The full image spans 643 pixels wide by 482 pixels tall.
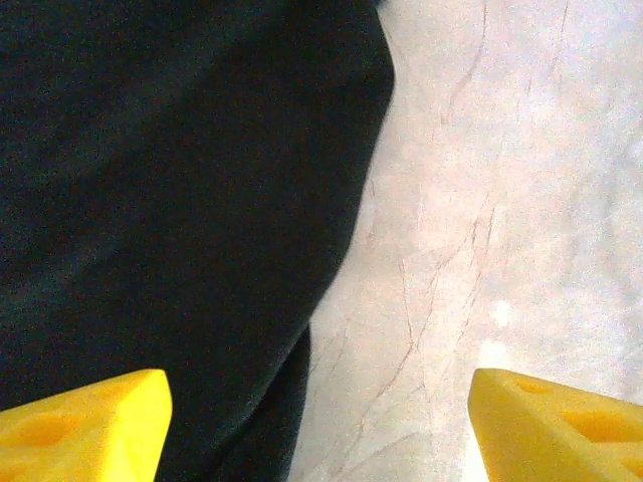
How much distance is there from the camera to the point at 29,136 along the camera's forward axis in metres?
0.161

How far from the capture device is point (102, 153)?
16.0cm

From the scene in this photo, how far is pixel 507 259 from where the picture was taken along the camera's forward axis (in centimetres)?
15.6

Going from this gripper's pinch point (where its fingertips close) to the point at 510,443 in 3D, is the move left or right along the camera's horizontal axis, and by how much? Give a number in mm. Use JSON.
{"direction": "right", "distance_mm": 37}

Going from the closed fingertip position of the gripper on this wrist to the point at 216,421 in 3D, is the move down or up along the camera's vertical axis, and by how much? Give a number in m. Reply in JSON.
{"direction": "down", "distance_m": 0.025}

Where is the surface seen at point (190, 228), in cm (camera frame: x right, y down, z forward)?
(-4.8, -0.5, 15.0)

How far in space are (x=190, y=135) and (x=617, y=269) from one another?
0.595 ft

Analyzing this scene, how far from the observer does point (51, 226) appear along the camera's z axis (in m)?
0.150

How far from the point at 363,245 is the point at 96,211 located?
0.105 metres

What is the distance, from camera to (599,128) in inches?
6.91

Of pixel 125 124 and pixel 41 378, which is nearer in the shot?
pixel 41 378

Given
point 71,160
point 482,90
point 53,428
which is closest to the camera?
point 53,428

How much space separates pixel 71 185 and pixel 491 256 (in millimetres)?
169

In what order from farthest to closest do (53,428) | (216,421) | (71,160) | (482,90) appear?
(482,90)
(71,160)
(216,421)
(53,428)

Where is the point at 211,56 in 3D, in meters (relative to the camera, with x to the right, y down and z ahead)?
(-0.047, -0.083, 0.175)

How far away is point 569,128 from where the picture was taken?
0.175 m

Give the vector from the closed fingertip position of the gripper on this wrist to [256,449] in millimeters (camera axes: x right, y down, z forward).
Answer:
(-21, 35, 40)

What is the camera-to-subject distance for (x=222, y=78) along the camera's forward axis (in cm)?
17.2

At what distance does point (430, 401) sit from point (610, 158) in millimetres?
132

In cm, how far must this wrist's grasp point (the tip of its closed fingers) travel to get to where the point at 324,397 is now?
5.1

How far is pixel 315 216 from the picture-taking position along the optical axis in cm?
15.6

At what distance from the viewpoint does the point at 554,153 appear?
0.562ft

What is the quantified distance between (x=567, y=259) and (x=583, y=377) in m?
0.045

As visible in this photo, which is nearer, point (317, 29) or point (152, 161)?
point (152, 161)

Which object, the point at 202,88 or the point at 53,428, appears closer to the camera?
the point at 53,428

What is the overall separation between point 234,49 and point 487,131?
0.119 meters

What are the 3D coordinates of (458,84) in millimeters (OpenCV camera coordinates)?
(66, -73, 181)
